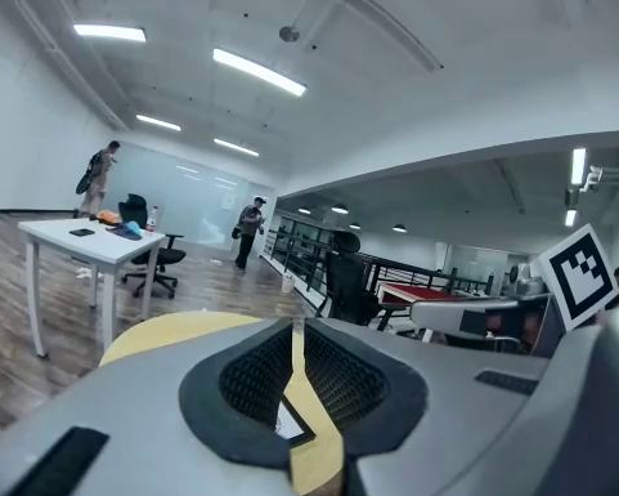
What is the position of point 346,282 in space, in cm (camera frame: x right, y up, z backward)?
(26.7, -25.2, -139.1)

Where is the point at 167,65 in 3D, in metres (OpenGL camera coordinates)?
(-2.883, 3.632, -2.344)

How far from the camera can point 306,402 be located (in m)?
0.385

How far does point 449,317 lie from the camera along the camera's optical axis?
15.0 cm

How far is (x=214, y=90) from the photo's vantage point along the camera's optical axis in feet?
10.605

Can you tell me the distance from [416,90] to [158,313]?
12.712 feet

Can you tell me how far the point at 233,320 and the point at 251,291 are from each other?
2.477 m

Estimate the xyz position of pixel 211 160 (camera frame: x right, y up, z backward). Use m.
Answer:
(-2.893, 2.540, -4.973)

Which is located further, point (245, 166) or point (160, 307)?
point (245, 166)

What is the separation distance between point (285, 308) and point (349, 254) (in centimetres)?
172.2

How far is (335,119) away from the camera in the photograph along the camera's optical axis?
365.2 centimetres

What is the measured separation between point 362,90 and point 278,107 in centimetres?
195.5

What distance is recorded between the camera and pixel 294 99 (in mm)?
3273

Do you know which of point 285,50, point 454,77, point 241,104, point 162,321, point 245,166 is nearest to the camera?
point 162,321

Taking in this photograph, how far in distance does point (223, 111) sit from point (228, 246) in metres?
3.843

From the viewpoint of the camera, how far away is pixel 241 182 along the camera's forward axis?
17.862 ft

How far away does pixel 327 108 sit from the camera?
3365 mm

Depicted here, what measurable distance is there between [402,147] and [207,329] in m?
2.561

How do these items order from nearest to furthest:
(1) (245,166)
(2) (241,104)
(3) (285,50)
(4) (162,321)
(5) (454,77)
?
1. (4) (162,321)
2. (5) (454,77)
3. (3) (285,50)
4. (2) (241,104)
5. (1) (245,166)

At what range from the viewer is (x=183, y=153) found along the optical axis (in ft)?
15.071

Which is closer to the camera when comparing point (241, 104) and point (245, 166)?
point (241, 104)

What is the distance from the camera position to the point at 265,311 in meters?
2.465

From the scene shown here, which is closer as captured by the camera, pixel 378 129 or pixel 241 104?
pixel 378 129
